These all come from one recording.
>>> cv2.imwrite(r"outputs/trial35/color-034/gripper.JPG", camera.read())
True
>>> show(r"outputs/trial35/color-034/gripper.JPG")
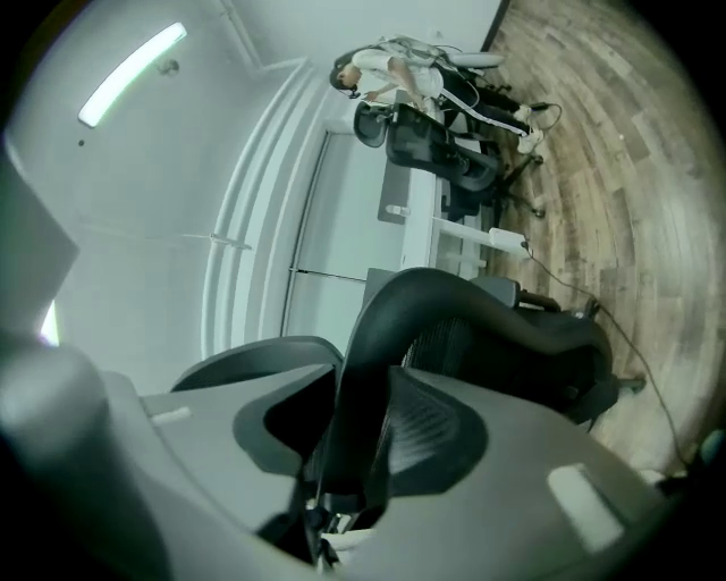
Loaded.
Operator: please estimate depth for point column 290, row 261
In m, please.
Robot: 1.61m.
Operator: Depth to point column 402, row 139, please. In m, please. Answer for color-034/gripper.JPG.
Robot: 0.72m.
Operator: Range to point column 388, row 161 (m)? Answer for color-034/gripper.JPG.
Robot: 1.36m.
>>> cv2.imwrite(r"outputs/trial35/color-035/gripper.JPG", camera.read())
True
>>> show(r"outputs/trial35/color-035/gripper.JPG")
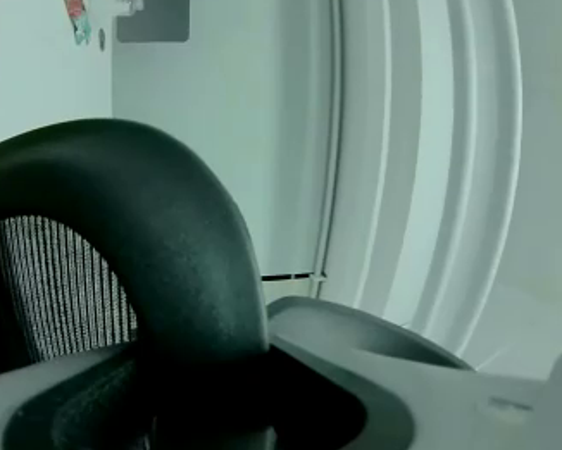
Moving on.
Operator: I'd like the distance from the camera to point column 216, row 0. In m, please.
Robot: 0.90m.
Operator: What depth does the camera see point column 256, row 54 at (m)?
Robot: 1.04m.
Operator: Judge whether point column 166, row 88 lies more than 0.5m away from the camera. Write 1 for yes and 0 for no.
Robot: 1
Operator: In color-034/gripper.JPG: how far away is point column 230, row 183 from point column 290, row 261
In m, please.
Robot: 0.87m.
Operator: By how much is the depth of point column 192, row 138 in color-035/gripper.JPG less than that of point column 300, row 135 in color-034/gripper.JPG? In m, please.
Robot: 0.39m.
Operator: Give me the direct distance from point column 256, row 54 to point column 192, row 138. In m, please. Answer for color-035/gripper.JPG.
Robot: 0.48m.
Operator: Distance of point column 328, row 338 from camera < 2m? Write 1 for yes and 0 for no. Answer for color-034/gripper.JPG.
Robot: 1
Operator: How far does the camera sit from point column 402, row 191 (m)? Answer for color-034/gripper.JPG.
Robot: 1.33m.
